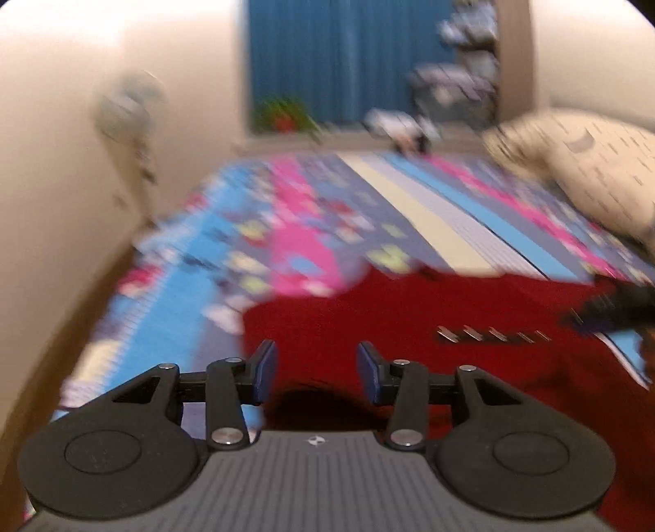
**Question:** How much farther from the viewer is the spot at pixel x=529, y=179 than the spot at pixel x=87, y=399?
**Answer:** Approximately 0.93 meters.

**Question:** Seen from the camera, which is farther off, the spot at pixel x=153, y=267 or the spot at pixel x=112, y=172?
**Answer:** The spot at pixel x=112, y=172, it's more distant.

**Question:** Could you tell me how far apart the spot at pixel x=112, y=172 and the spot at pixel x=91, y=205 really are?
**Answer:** Roughly 0.31 meters.

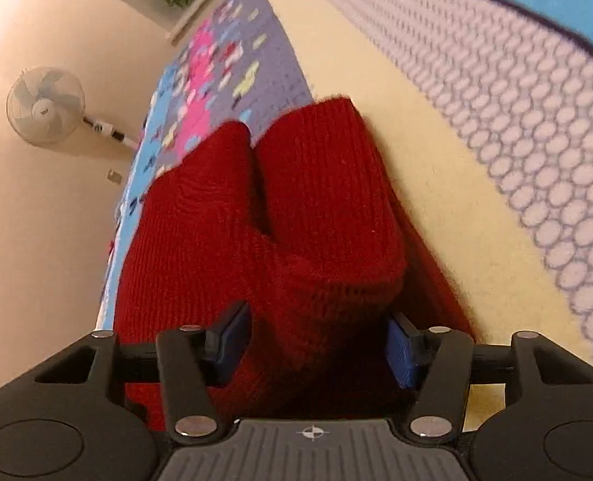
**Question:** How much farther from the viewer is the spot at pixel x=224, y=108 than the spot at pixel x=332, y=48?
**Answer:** Approximately 0.21 meters.

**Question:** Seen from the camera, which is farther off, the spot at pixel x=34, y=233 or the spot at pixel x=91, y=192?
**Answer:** The spot at pixel x=91, y=192, it's more distant.

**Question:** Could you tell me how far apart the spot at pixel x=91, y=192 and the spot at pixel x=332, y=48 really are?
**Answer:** Roughly 1.90 meters.

